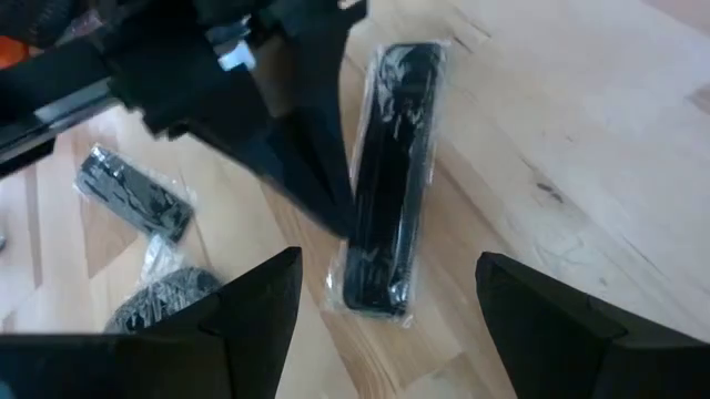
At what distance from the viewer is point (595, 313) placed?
65 millimetres

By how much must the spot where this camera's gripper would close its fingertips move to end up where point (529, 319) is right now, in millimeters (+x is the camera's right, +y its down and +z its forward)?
(26, 7, -33)

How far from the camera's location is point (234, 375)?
0.06m

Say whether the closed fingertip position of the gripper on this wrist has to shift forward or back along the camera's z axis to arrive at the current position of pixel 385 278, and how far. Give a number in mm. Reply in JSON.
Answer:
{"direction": "forward", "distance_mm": 36}

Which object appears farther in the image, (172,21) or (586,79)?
(586,79)

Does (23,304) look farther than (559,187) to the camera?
Yes

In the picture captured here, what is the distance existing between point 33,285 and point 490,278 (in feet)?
1.01

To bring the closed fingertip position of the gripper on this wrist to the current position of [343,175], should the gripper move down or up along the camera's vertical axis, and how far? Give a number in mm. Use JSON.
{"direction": "up", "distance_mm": 28}

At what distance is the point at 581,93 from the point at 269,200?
14.5 cm

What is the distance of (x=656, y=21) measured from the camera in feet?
0.43

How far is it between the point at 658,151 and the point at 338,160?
108 millimetres

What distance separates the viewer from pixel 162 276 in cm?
19.9

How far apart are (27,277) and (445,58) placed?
1.036 feet

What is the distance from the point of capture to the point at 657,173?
118 mm

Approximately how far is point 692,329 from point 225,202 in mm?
196

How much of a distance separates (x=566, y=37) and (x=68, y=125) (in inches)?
7.05

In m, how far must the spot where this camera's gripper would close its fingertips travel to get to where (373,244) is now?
0.04

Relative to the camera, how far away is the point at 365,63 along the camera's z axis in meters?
0.18

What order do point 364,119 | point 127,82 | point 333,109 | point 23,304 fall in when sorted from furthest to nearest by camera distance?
point 23,304, point 364,119, point 333,109, point 127,82

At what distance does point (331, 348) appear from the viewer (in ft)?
0.48

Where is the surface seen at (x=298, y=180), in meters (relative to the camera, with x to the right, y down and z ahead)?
(-0.020, -0.007, 0.124)

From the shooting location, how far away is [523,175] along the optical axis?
13.5 cm

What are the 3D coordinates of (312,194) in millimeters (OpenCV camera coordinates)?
(-16, -2, 129)

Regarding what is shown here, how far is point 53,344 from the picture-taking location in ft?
0.11

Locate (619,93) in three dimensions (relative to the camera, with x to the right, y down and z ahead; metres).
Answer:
(0.096, -0.039, 0.130)

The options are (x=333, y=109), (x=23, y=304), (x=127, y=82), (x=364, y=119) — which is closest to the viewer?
(x=127, y=82)
